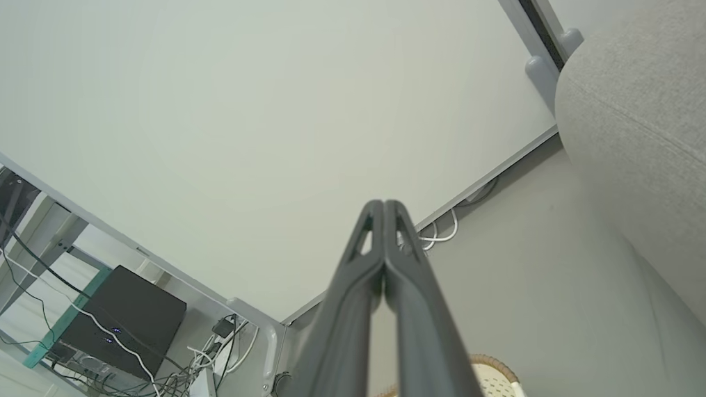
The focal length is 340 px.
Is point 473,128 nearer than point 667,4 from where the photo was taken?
No

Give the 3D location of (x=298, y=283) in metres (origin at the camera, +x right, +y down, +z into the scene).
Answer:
(-0.149, 0.234, 0.961)

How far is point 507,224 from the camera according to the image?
0.737 meters

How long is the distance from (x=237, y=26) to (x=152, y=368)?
1.799 meters

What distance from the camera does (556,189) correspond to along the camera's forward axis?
695 mm

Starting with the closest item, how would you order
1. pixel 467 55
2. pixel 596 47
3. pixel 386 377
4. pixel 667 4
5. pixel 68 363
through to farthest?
pixel 667 4 < pixel 596 47 < pixel 467 55 < pixel 386 377 < pixel 68 363

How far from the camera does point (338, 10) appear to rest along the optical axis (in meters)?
0.604

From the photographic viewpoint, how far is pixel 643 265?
18.85 inches

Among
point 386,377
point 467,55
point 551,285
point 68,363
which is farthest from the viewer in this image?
point 68,363

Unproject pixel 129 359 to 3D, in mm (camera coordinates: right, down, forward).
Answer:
(-1066, 769, 1700)

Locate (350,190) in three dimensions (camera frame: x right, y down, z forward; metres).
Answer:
(-0.007, -0.018, 0.802)

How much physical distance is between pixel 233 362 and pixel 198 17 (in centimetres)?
115.4

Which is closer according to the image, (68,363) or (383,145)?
(383,145)

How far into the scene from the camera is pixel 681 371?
371 mm

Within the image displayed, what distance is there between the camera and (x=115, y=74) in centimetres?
67.1

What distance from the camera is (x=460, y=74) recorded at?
25.86 inches

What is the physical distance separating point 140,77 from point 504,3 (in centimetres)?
69.9

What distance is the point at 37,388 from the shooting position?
201.3 cm

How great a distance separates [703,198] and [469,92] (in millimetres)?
532

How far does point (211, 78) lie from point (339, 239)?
46.0 centimetres

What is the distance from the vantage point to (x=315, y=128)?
0.722 meters

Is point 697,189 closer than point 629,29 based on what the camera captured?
Yes

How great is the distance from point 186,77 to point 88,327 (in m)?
1.547
